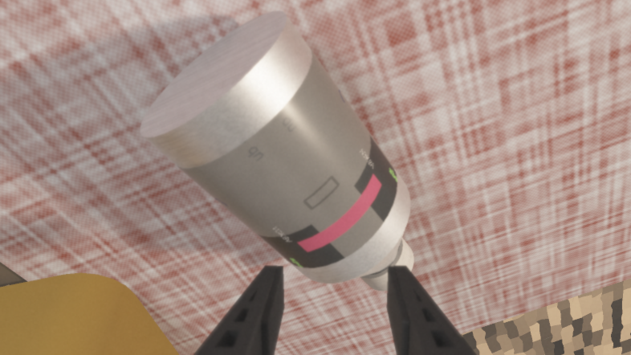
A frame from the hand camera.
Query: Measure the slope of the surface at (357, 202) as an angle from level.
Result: 32 degrees
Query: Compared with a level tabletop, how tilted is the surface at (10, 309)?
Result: 90 degrees
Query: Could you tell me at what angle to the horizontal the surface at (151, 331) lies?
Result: 90 degrees
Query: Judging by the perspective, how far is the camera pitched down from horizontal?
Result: 52 degrees
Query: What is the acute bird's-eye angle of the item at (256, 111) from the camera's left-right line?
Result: 56 degrees
